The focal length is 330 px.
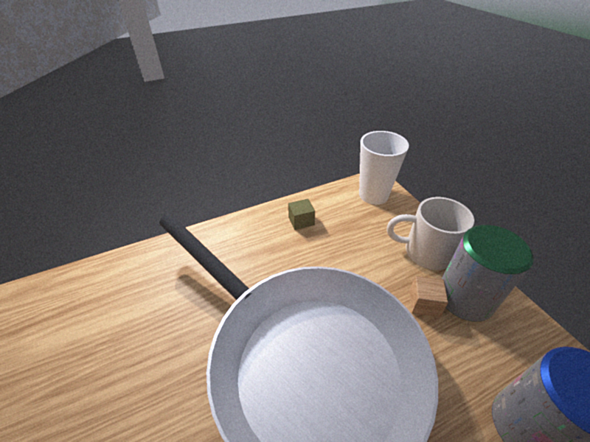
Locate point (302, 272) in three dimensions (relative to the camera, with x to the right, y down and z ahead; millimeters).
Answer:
(9, 68, 438)

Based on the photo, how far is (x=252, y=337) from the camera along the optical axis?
0.413 meters

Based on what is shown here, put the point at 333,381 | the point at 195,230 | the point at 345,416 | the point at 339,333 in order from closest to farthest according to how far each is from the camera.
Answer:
the point at 345,416 < the point at 333,381 < the point at 339,333 < the point at 195,230

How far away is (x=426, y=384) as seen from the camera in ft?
1.120

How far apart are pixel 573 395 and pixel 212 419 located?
1.080 feet

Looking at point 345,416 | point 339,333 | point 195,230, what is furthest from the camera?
point 195,230

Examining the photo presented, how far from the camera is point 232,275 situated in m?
0.426

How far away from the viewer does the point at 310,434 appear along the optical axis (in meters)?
0.338

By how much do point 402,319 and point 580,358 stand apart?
16.1 centimetres

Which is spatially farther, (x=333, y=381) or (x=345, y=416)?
(x=333, y=381)

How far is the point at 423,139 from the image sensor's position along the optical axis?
220.2 centimetres

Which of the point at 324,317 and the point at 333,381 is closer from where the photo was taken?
the point at 333,381

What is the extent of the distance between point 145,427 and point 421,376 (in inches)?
11.62

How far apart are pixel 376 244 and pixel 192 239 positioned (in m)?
0.279

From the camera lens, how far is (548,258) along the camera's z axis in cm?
147.2

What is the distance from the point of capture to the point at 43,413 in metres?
0.357

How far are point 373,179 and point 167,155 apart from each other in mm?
1825

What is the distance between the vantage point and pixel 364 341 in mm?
408

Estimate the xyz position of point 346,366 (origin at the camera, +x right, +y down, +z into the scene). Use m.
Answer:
(0.060, 0.170, 0.386)

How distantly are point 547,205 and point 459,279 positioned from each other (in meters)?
1.741

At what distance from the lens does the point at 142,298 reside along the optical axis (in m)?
0.458

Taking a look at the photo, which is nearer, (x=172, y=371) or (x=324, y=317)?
(x=172, y=371)

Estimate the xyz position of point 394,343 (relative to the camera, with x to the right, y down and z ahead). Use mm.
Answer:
(119, 148, 400)
